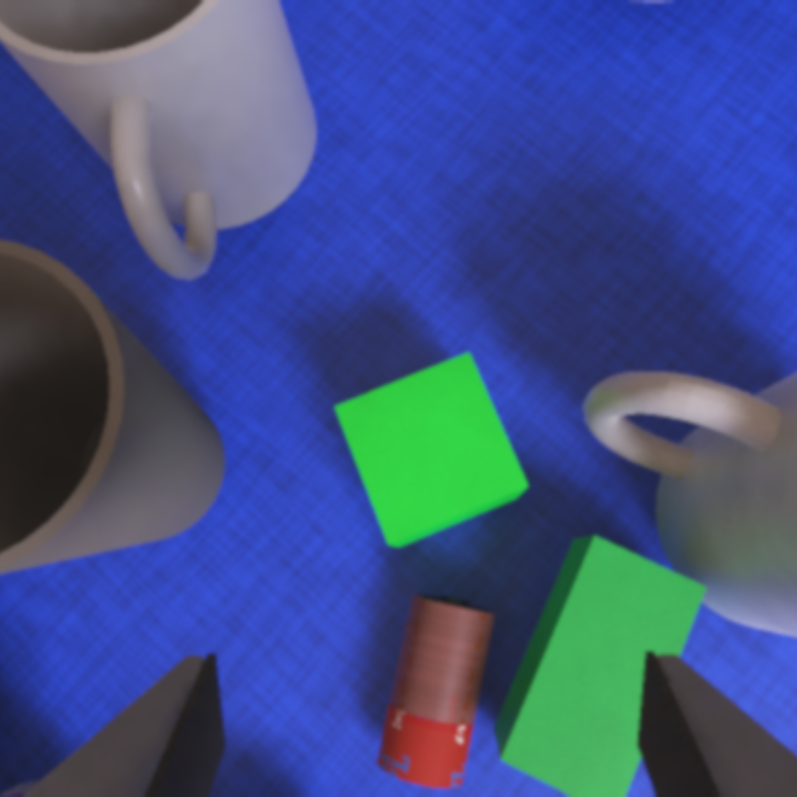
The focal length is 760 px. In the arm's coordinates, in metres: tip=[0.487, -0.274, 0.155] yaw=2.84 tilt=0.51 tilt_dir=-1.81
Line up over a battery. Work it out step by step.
Battery: at (435, 691)
Going straight down, the gripper lands at: (443, 627)
Gap right in the picture: about -0.003 m
Gap up in the picture: about -0.018 m
Picture right, in the arm's axes = (cos(yaw), sin(yaw)) = (cos(2.84), sin(2.84)) = (-0.955, 0.297)
Picture up, in the arm's axes = (-sin(yaw), cos(yaw)) = (-0.297, -0.955)
Move = gap right * picture right + gap up * picture up = -0.003 * (-0.955, 0.297) + (-0.018) * (-0.297, -0.955) = (0.008, 0.016) m
New position = tip + move = (0.487, -0.274) + (0.008, 0.016) = (0.495, -0.258) m
Distance to move = sqrt(0.008^2 + 0.016^2) = 0.018 m
Lined up to begin with (within 0.02 m)? 0.018 < 0.02, so yes
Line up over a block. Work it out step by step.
Block: at (592, 669)
Going straight down, the gripper lands at: (443, 627)
Gap right in the picture: about 0.040 m
Gap up in the picture: about -0.010 m
Picture right, in the arm's axes = (cos(yaw), sin(yaw)) = (cos(2.84), sin(2.84)) = (-0.955, 0.297)
Picture up, in the arm's axes = (-sin(yaw), cos(yaw)) = (-0.297, -0.955)
Move = gap right * picture right + gap up * picture up = 0.040 * (-0.955, 0.297) + (-0.010) * (-0.297, -0.955) = (-0.035, 0.021) m
New position = tip + move = (0.487, -0.274) + (-0.035, 0.021) = (0.452, -0.253) m
Distance to move = sqrt((-0.035)^2 + 0.021^2) = 0.041 m
Lined up to begin with (within 0.02 m)? 0.041 >= 0.02, so no
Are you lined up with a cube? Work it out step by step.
Cube: at (430, 450)
Going straight down, the gripper lands at: (443, 627)
Gap right in the picture: about -0.003 m
Gap up in the picture: about 0.049 m
Picture right, in the arm's axes = (cos(yaw), sin(yaw)) = (cos(2.84), sin(2.84)) = (-0.955, 0.297)
Picture up, in the arm's axes = (-sin(yaw), cos(yaw)) = (-0.297, -0.955)
Move = gap right * picture right + gap up * picture up = -0.003 * (-0.955, 0.297) + 0.049 * (-0.297, -0.955) = (-0.012, -0.048) m
New position = tip + move = (0.487, -0.274) + (-0.012, -0.048) = (0.475, -0.322) m
Distance to move = sqrt((-0.012)^2 + (-0.048)^2) = 0.049 m
Lined up (within 0.02 m)? 0.049 >= 0.02, so no
